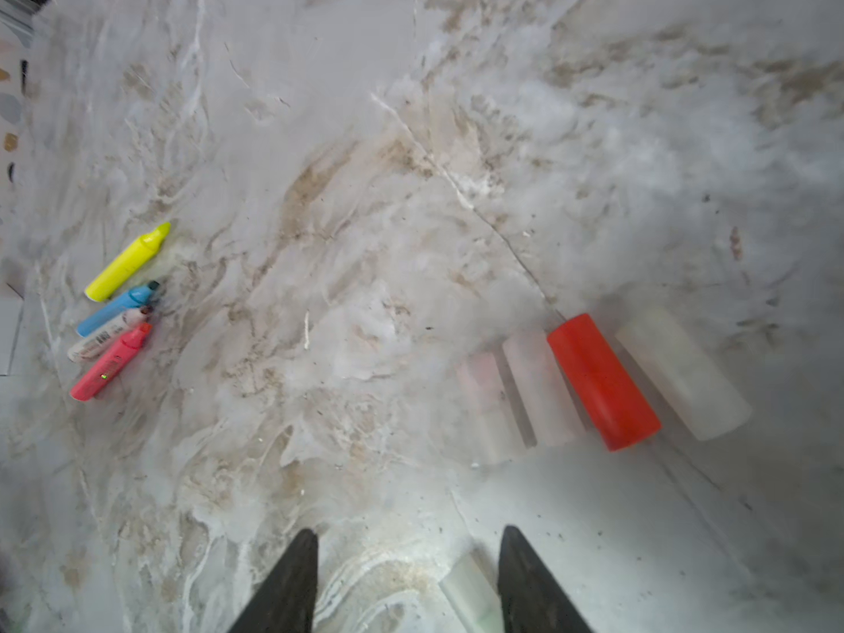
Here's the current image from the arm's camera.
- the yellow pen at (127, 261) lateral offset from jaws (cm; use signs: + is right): -22.1
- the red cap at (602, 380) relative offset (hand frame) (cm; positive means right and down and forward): 5.8, -2.3, 3.5
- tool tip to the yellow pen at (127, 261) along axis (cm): 22.6
